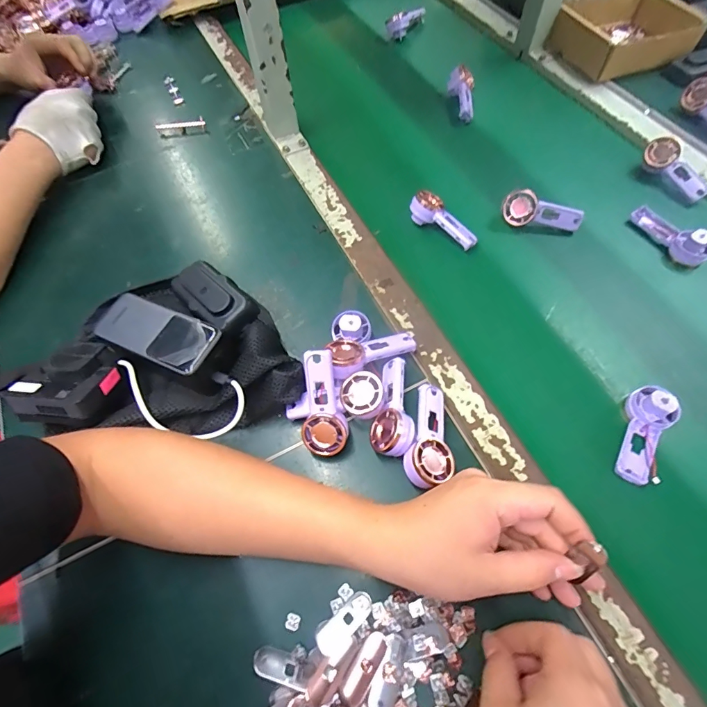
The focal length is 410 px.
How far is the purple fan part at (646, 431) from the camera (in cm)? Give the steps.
Edges: (659, 387), (629, 482)
Actual size: about 9.0 cm
Size in pixels = sqrt((659 - 629)^2 + (482 - 387)^2) = 100 px
Distance from the camera = focal length * actual size / size in pixels = 410 * 9.0 / 100 = 36.9 cm
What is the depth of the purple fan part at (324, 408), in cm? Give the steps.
Edges: (325, 350), (325, 457)
Actual size: about 9.6 cm
Size in pixels = 457 - 350 = 107 px
Distance from the camera = focal length * actual size / size in pixels = 410 * 9.6 / 107 = 36.8 cm
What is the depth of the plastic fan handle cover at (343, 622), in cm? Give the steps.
Edges: (365, 592), (322, 654)
Actual size: about 5.9 cm
Size in pixels = sqrt((365 - 322)^2 + (654 - 592)^2) = 75 px
Distance from the camera = focal length * actual size / size in pixels = 410 * 5.9 / 75 = 32.3 cm
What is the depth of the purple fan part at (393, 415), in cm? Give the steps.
Edges: (403, 359), (384, 455)
Actual size: about 9.1 cm
Size in pixels = sqrt((403 - 384)^2 + (455 - 359)^2) = 98 px
Distance from the camera = focal length * actual size / size in pixels = 410 * 9.1 / 98 = 38.1 cm
